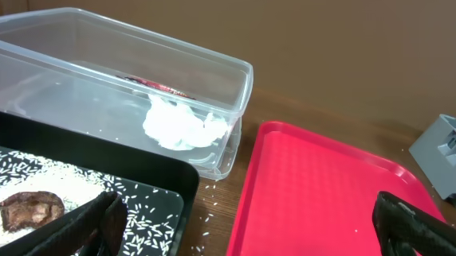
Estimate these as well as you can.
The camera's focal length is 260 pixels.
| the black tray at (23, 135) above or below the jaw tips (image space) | above |
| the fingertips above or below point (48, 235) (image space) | above |
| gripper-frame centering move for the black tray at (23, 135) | left by 0.242 m, down by 0.070 m |
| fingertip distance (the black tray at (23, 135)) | 0.301 m |
